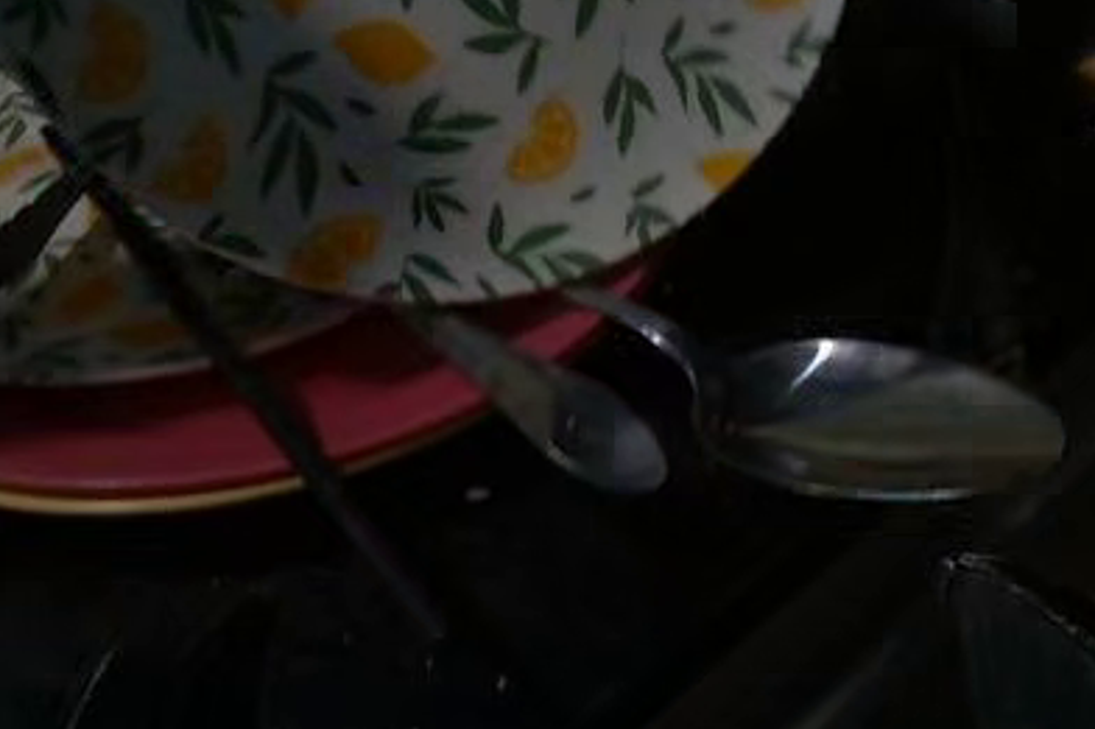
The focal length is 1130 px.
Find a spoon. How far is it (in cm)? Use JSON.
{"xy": [875, 417], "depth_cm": 20.2}
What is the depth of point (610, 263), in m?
0.249
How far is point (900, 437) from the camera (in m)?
0.199
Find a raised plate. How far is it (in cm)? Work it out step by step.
Position in the image: (442, 32)
Opposite edges: (12, 41), (828, 41)
Size in the image = 828 - 12 = 816 px
Actual size ≈ 17.4 cm
Depth = focal length * actual size / size in the image = 1130 * 17.4 / 816 = 24.1 cm
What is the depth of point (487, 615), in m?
0.202
